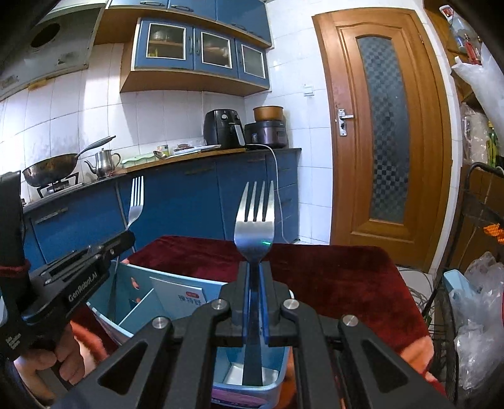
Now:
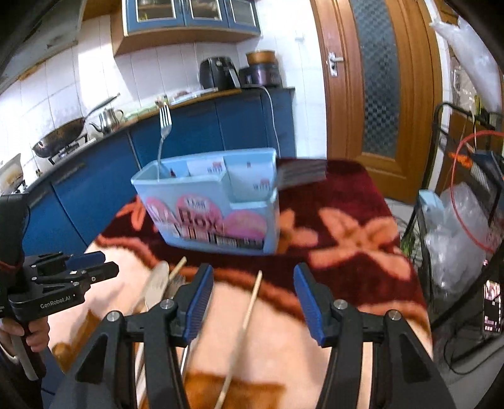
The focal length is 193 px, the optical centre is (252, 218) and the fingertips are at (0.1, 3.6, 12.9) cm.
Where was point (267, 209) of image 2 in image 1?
[269, 390]
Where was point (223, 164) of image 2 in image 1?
[202, 294]
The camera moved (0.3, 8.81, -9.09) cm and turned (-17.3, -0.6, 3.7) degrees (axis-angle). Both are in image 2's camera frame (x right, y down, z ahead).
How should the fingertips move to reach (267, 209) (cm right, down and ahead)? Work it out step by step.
Same point in image 1: (269, 390)
Lens distortion: too large to triangulate
Estimated depth ~ 20.1 cm
Right of the camera = (x - centre x) * depth / focal length = (267 - 252) * 20.1 / 193 = 1.6 cm
Down from the camera = (y - centre y) * depth / focal length = (209 - 218) * 20.1 / 193 = -0.9 cm
Offset = (right, down, depth) - fingertips = (1.6, -0.9, 20.1) - (0.1, 3.6, 12.9) = (1.5, -4.5, 7.2) cm
Would the fingertips close on that exact spot? no
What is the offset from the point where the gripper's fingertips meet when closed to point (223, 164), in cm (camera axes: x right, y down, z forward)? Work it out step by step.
Same point in image 1: (202, 294)
Lens distortion: too large to triangulate
Estimated depth ~ 23.7 cm
Right of the camera ~ -3.7 cm
Down from the camera ~ -6.9 cm
Offset = (right, down, depth) - fingertips = (-3.7, -6.9, 23.7) - (0.1, 3.6, 12.9) = (-3.8, -10.5, 10.8) cm
Would the fingertips close on that exact spot? no
